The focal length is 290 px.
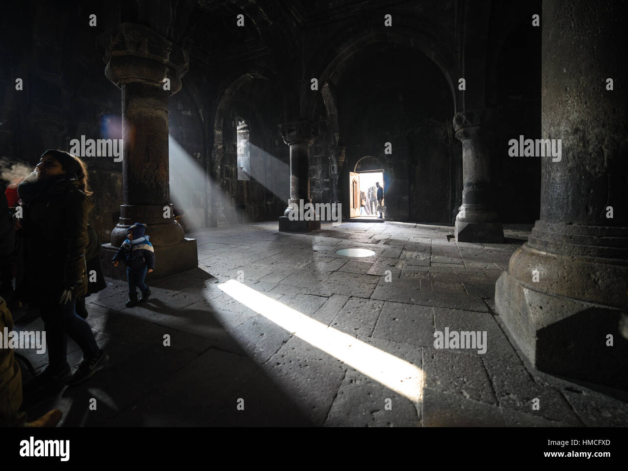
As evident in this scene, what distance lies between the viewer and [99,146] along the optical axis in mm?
7510

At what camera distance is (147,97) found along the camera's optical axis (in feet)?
13.0

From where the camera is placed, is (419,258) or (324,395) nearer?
(324,395)

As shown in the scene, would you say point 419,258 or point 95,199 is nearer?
point 419,258

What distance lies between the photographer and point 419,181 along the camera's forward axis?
1164cm

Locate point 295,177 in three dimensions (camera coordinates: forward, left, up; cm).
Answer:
(875, 58, 177)

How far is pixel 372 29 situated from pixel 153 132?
658 cm

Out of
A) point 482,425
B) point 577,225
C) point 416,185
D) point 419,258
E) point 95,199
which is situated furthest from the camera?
point 416,185

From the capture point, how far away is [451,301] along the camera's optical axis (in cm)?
285

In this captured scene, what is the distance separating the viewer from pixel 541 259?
194cm

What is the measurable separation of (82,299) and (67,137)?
6.42 meters

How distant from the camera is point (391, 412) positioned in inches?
55.4

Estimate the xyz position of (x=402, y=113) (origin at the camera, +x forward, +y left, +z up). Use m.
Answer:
(11.73, -3.63, 5.01)

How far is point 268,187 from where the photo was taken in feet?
44.6

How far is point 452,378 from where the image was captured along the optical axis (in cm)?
167

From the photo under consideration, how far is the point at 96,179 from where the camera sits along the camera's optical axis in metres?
7.17

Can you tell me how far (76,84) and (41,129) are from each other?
155 cm

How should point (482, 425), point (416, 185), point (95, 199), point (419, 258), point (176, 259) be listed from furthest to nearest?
point (416, 185) > point (95, 199) > point (419, 258) > point (176, 259) > point (482, 425)

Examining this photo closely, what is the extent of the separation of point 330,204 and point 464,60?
756 centimetres

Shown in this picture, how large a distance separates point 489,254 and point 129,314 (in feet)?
17.9

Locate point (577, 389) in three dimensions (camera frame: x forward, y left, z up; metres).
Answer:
(1.55, -1.44, -0.84)

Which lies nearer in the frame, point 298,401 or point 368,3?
point 298,401

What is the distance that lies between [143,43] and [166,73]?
42 cm
